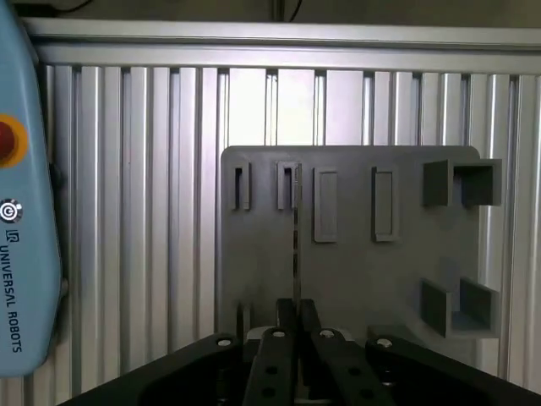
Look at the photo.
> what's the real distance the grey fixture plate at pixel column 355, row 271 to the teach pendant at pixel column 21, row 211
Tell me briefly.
Straight line: 25.1cm.
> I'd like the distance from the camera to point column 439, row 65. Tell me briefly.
27.1cm.
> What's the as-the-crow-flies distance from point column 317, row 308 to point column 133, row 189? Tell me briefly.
About 17.8cm.
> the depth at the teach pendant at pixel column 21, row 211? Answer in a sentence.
It's 23.3cm away.
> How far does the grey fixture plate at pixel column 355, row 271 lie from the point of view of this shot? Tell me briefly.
26.6cm.
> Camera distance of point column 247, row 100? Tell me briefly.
About 27.1cm from the camera.
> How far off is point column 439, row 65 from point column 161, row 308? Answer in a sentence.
It's about 30.3cm.
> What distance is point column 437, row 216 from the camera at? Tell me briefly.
Roughly 26.5cm from the viewpoint.
